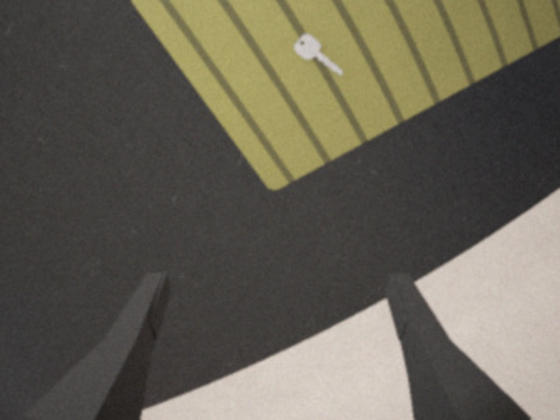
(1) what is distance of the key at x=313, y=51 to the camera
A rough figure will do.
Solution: 38 cm
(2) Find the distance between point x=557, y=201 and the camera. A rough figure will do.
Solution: 135 cm
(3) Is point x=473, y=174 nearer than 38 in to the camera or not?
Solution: yes
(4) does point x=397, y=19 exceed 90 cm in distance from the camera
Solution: no
